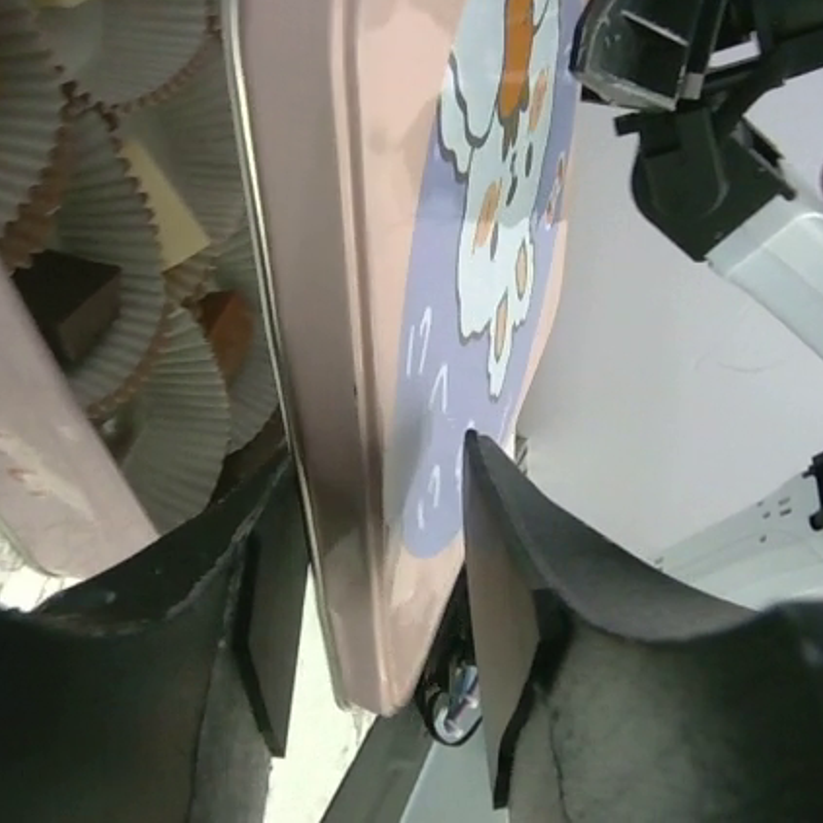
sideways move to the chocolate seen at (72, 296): left: 76 mm
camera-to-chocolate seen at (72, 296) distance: 184 mm
